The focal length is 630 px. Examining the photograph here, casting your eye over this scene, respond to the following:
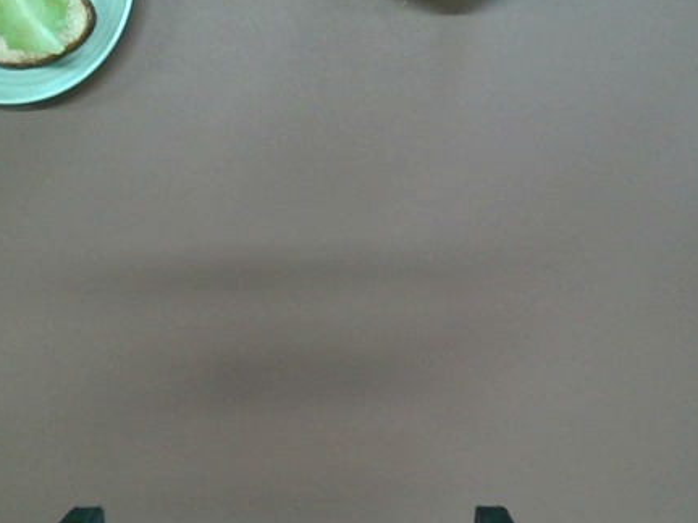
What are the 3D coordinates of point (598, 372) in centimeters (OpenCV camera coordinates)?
(22.1, 9.9, 55.7)

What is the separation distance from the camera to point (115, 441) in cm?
53.4

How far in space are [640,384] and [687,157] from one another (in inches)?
7.93

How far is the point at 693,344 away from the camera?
1.837 feet

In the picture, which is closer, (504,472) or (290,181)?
(290,181)

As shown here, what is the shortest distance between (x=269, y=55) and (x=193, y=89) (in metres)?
0.064

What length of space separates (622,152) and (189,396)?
416 mm

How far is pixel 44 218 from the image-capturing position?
0.493 m

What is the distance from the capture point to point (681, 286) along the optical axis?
1.798 feet

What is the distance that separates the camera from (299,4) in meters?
0.478

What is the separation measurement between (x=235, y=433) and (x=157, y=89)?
293 mm

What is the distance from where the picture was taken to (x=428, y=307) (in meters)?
0.533

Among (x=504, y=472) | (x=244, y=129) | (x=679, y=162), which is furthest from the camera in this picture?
(x=504, y=472)

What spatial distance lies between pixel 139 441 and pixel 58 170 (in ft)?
0.783

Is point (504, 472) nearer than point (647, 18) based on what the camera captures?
No

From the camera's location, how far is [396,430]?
1.814ft

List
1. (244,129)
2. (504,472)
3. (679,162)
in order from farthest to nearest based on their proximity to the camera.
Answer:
(504,472) → (679,162) → (244,129)

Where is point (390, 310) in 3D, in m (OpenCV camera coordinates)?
(0.034, 0.042, 0.530)

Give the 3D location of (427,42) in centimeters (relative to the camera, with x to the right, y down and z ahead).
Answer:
(6.0, -16.9, 49.1)

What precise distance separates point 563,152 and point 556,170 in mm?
15

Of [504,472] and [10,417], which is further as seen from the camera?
[504,472]

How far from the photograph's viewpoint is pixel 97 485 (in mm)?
541

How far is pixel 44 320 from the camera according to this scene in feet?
1.669
